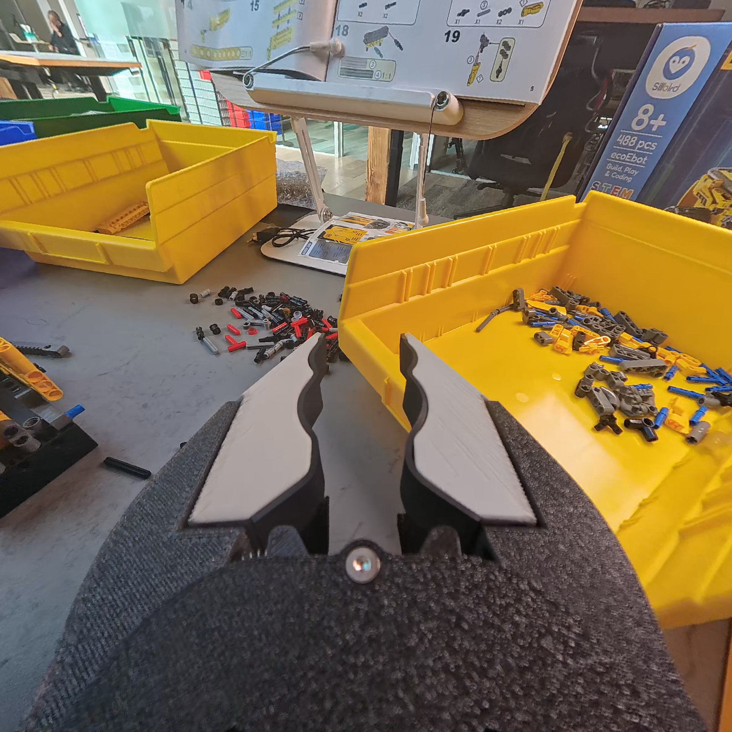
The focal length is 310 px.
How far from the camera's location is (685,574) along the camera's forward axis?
104 mm

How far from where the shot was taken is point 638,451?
8.30 inches

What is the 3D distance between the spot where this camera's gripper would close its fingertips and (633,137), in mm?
430

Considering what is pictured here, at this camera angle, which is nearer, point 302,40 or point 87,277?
point 302,40

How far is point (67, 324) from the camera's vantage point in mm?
282

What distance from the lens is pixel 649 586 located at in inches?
4.43

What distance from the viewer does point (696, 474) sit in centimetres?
17.2

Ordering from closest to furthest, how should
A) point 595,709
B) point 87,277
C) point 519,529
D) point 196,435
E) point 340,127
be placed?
1. point 595,709
2. point 519,529
3. point 196,435
4. point 87,277
5. point 340,127

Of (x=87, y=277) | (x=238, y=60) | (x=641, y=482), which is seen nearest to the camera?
(x=641, y=482)

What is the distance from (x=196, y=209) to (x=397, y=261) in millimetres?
249

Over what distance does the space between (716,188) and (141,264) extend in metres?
0.588

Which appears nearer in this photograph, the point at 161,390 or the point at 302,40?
the point at 161,390

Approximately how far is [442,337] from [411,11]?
262mm

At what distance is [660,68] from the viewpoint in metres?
0.310

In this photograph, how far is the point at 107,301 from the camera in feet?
1.021

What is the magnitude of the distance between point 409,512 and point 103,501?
0.632 ft

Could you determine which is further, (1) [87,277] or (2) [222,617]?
(1) [87,277]

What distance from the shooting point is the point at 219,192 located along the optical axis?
14.05 inches

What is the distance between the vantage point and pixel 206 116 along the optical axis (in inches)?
169.59

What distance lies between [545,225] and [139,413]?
1.234ft

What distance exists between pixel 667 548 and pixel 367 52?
1.270 feet

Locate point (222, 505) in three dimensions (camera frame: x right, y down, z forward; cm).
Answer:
(-3.0, 2.9, 6.5)

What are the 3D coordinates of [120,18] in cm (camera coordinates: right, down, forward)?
(-310.1, -438.1, 387.6)

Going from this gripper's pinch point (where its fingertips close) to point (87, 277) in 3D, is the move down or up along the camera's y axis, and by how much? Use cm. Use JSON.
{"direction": "up", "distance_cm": 8.3}

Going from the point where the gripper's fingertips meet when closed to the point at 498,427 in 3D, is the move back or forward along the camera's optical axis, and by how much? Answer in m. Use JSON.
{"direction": "back", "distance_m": 0.069}

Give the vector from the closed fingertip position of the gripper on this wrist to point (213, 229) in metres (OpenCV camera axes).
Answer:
(-0.181, -0.148, 0.212)

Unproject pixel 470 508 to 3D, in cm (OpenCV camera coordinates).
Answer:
(2.2, 3.0, 6.4)
